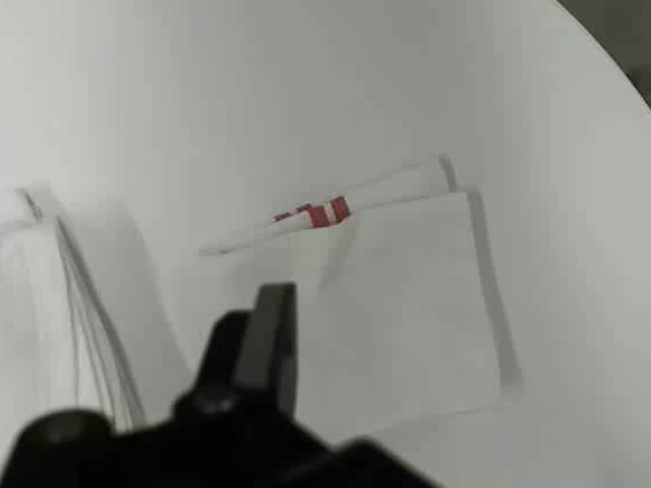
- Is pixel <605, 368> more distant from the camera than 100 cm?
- no
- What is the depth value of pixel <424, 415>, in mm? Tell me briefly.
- Pixel <424, 415> is at a depth of 558 mm.
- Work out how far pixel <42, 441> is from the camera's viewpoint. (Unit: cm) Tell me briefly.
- The distance from the camera to pixel <42, 441> is 10.8 cm.
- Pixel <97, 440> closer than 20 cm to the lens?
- yes
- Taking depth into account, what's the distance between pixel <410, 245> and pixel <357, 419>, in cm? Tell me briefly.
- In the real scene, pixel <410, 245> and pixel <357, 419> are separated by 11.8 cm, point to point.
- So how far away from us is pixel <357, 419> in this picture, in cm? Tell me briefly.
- From the viewpoint of this photo, pixel <357, 419> is 54.8 cm away.
